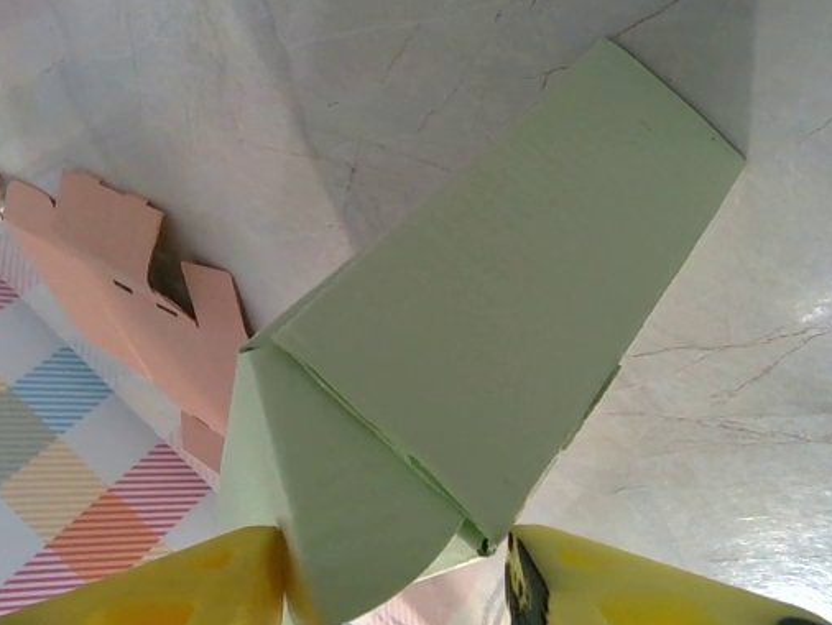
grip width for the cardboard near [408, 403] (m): 0.040
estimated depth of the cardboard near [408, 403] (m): 0.087
